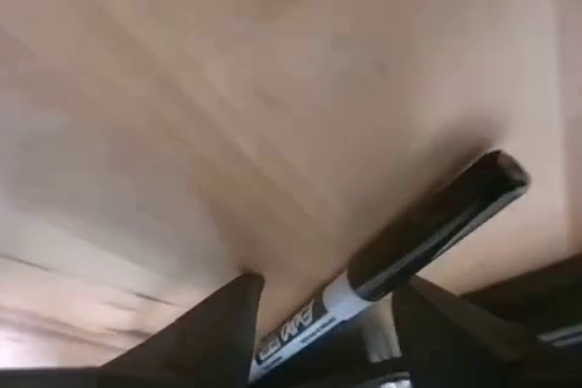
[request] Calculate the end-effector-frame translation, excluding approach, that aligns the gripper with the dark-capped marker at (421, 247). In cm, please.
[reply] right by 1.8, up by 2.1
